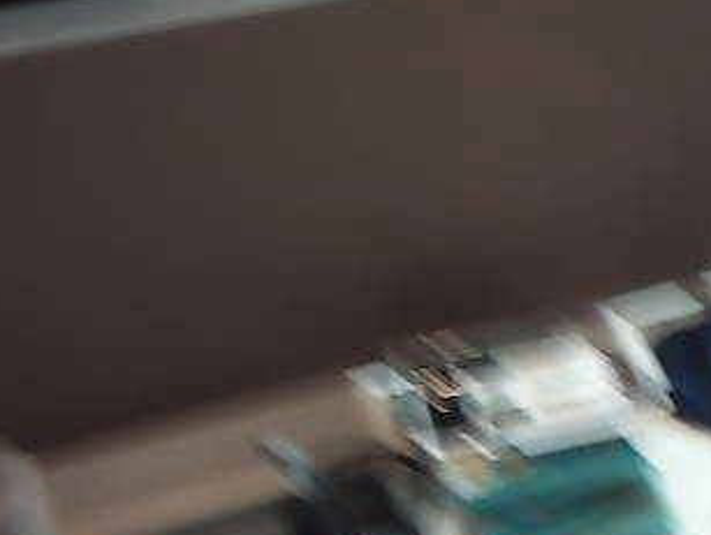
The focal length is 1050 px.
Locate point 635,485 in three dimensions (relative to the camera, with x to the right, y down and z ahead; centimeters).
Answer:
(19.3, 15.1, 71.9)

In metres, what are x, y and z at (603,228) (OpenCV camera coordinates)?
(0.197, -0.031, 0.821)

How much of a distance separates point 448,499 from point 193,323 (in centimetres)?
22.1

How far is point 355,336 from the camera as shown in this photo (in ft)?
2.69

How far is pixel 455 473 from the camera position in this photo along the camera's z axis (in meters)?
0.73

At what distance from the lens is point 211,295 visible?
0.77 meters

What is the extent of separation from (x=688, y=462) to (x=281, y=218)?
34.6 cm

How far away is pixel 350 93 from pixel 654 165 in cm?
25.8

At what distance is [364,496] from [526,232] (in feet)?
0.82

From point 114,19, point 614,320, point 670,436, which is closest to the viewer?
point 114,19

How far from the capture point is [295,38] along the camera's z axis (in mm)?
673

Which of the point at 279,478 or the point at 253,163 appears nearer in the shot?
the point at 253,163

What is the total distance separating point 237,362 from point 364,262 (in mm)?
122

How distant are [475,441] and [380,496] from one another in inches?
3.54

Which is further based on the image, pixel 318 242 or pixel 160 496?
pixel 160 496

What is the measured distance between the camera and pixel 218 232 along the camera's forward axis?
29.17 inches

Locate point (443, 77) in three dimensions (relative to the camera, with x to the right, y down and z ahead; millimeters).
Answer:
(60, -130, 712)

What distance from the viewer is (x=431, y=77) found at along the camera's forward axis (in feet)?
2.33

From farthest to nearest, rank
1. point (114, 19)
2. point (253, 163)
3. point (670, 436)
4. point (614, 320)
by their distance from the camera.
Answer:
point (614, 320)
point (670, 436)
point (253, 163)
point (114, 19)

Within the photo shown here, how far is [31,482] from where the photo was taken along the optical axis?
2.042ft

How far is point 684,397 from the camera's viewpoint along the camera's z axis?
0.79m

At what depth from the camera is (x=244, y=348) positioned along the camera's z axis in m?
0.80
